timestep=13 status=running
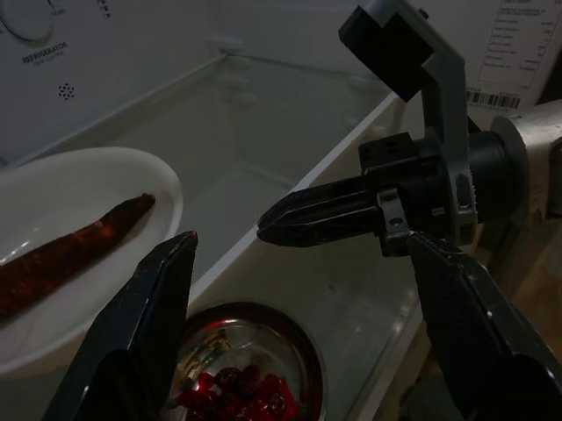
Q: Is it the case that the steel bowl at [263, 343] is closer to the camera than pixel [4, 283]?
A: no
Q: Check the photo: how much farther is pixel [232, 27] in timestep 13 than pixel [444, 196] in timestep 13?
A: 0.243m
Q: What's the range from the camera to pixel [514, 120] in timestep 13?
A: 0.158m
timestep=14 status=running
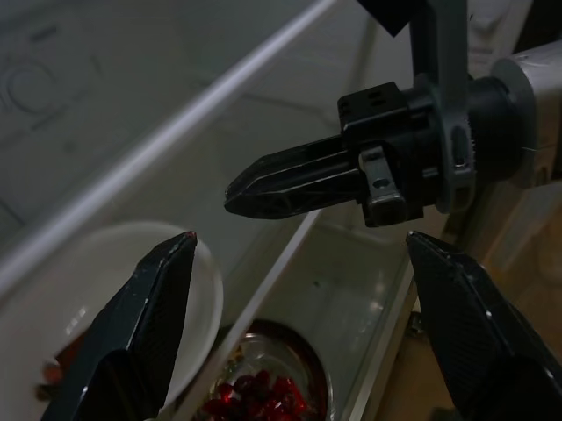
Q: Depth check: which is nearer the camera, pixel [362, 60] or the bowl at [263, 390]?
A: pixel [362, 60]
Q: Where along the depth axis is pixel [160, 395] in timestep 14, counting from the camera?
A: 0.075m
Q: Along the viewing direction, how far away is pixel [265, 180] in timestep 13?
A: 0.540m
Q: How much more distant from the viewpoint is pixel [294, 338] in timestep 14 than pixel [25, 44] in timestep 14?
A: 0.145m
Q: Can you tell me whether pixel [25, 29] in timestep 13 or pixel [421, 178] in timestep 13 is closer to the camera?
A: pixel [421, 178] in timestep 13
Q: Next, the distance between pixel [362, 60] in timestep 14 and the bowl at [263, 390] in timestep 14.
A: 0.404m
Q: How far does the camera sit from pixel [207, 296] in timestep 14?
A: 0.228m
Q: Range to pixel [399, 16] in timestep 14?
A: 0.126m
